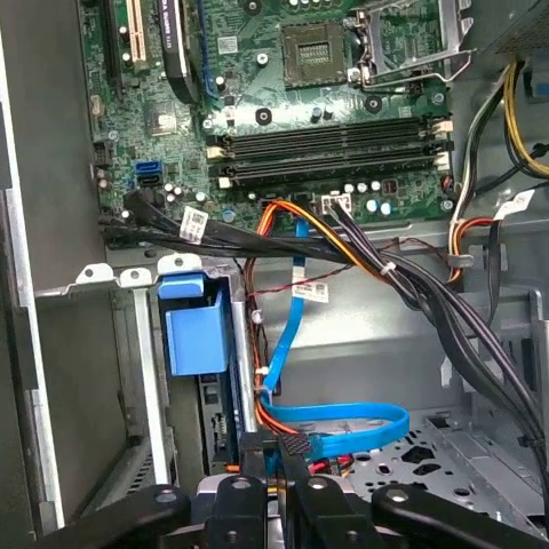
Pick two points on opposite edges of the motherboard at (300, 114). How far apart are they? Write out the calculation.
Physical span ≈ 24.5 cm
Edges: (90, 114), (448, 114)
Span in the image = 448 − 90 = 358 px
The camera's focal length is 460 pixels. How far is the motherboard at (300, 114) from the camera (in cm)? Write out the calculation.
Distance from the camera = focal length × physical span / span in the image = 460 × 24.5 / 358 = 31.5 cm
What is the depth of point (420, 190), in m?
0.311
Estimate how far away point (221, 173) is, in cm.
29.9
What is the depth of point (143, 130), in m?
0.316
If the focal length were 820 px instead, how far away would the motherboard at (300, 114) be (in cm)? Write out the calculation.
Distance from the camera = focal length × physical span / span in the image = 820 × 24.5 / 358 = 56.1 cm
